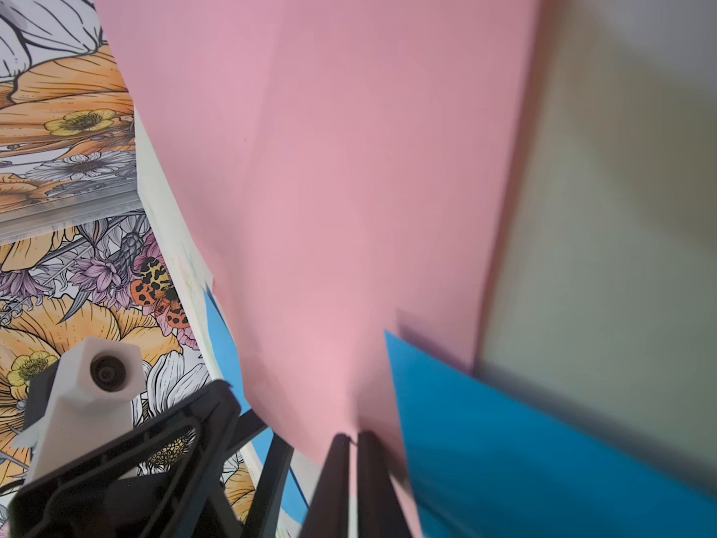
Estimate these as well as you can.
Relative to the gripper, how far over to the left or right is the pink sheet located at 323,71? 0.6 cm to the left
